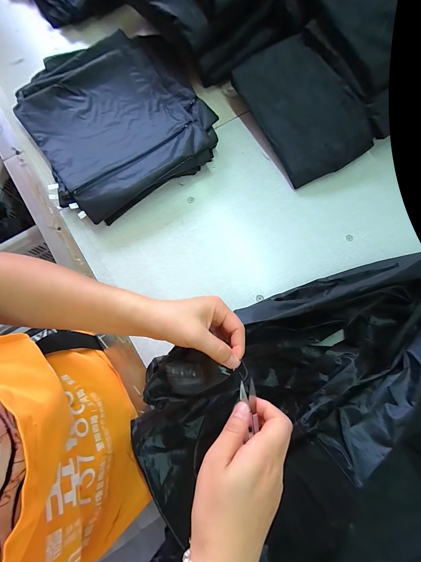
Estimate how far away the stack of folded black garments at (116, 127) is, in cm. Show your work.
Edge pixels: (61, 206), (215, 113)
Actual span ≈ 37.5 cm
Apparent span = √((215 − 61)² + (206 − 113)²) = 180 px
Focal length ≈ 240 px
Distance from the camera = focal length × actual span ÷ apparent span = 240 × 37.5 ÷ 180 = 50.0 cm
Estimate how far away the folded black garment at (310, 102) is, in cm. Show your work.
Edge pixels: (269, 46), (343, 168)
Actual span ≈ 30.1 cm
Apparent span = √((343 − 269)² + (168 − 46)²) = 143 px
Distance from the camera = focal length × actual span ÷ apparent span = 240 × 30.1 ÷ 143 = 50.5 cm
